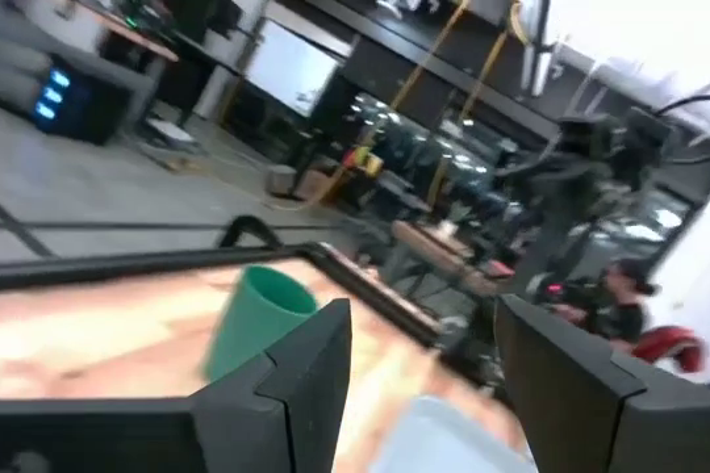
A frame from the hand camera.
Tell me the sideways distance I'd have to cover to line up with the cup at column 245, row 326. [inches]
5.0 inches left, more or less.

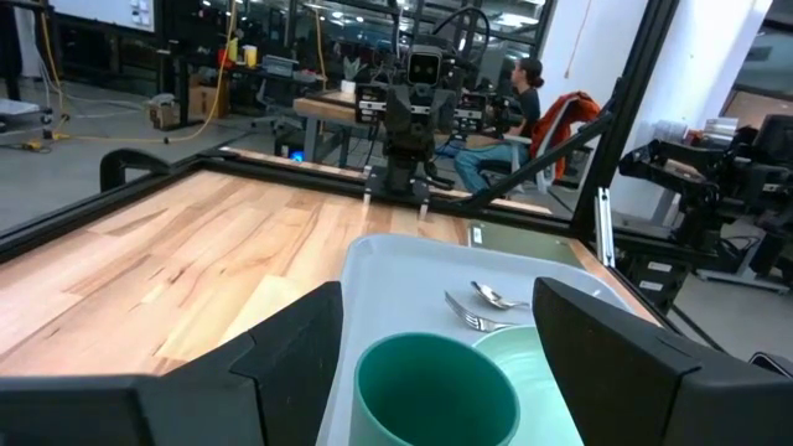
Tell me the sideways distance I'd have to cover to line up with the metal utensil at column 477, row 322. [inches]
2.9 inches right, more or less.

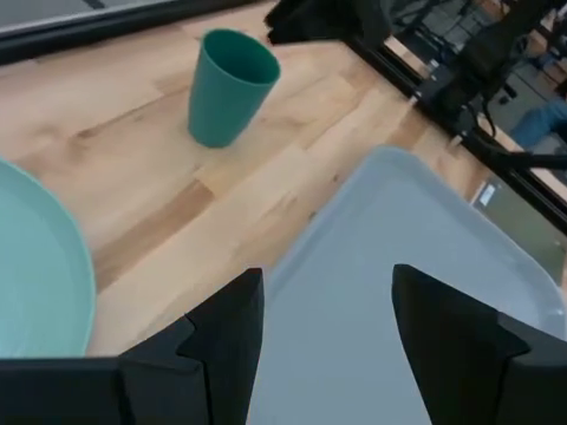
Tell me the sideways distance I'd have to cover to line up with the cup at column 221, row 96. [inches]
3.0 inches left, more or less.

